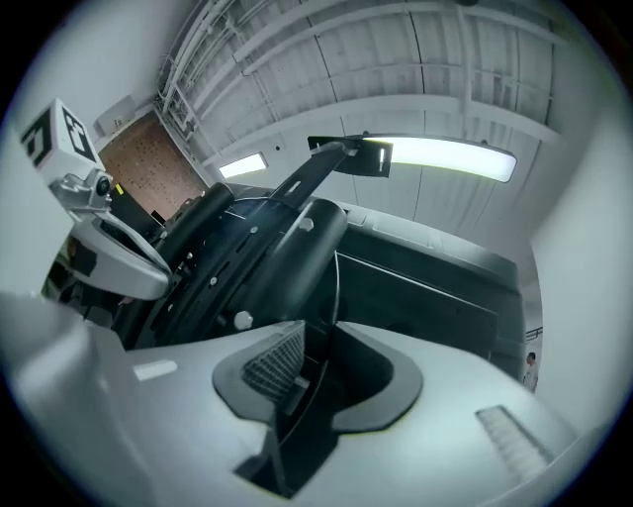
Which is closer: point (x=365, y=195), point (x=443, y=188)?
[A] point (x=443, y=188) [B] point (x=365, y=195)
[A] point (x=443, y=188)
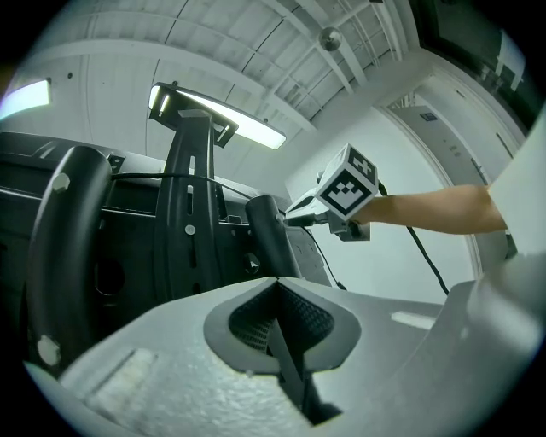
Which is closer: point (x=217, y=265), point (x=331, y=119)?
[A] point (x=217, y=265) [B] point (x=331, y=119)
[A] point (x=217, y=265)
